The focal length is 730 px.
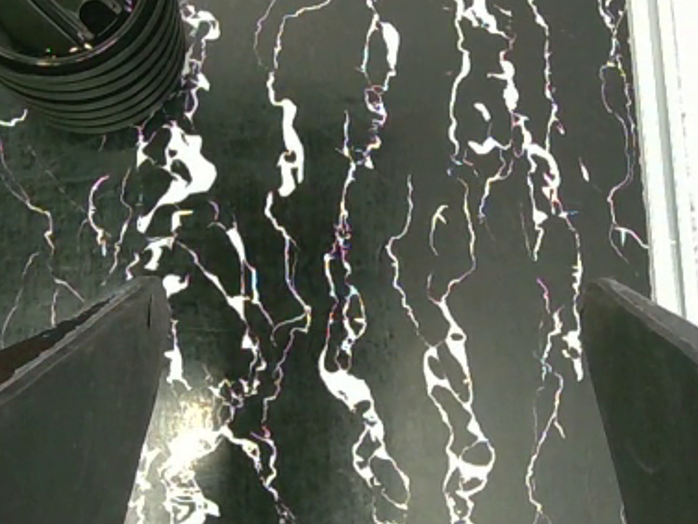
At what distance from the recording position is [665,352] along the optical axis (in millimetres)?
106

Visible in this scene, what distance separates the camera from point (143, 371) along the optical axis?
0.14 m

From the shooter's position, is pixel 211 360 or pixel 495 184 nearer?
pixel 211 360

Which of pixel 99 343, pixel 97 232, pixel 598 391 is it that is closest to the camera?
pixel 99 343

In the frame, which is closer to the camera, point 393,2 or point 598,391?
point 598,391

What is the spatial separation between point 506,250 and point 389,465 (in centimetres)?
13.0

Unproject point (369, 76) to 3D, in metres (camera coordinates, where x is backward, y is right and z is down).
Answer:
(-0.397, 0.011, -0.103)

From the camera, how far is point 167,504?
1.191ft

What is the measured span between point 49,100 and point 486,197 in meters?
0.23

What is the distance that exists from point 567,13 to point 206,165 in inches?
9.11

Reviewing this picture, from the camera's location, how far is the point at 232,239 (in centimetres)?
37.8

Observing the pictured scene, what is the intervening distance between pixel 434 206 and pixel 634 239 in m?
0.12

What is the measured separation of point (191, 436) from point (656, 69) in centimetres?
33.8

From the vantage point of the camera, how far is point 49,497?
0.332 ft

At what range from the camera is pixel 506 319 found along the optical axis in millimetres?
397

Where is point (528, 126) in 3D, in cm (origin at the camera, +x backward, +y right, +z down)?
(-40.9, 10.3, -7.8)

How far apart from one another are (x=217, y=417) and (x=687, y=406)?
0.979ft

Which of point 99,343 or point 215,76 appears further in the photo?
point 215,76

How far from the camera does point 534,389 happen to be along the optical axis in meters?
0.40

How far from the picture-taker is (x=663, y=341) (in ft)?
0.35

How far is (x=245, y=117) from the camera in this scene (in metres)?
0.38

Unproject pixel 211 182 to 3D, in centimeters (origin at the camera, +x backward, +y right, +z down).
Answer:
(-37.9, -7.1, -4.2)

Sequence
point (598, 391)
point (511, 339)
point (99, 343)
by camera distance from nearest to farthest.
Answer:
point (99, 343) < point (598, 391) < point (511, 339)
